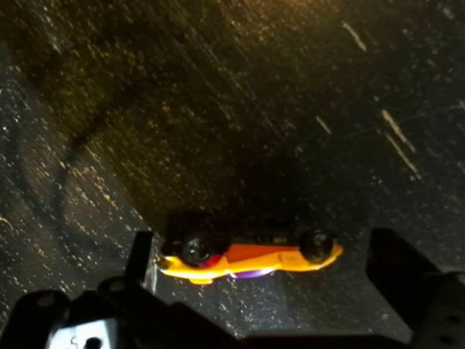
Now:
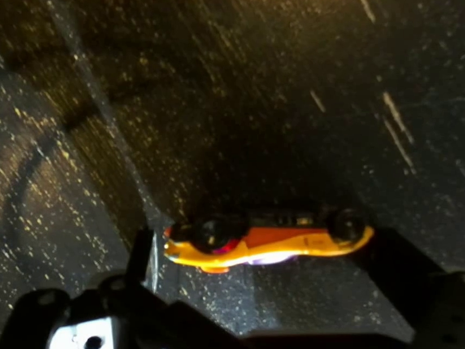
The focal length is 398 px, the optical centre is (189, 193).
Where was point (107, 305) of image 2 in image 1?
on the gripper
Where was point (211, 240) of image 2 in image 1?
moved
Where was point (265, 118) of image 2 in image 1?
[278, 145]
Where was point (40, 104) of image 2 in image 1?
[81, 156]
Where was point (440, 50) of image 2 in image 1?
[429, 67]
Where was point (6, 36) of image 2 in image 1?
[48, 102]
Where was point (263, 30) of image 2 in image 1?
[268, 69]
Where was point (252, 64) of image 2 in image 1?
[261, 100]
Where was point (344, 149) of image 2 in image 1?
[352, 164]
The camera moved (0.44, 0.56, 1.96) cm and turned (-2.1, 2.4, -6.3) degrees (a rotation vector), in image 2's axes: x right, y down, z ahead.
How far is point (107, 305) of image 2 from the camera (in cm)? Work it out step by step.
Same point in image 1: it moves with the camera, so can't triangulate
Depth ≈ 10.9 cm
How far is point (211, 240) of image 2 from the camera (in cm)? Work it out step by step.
Same point in image 1: it moved, so can't triangulate
Depth ≈ 13.4 cm
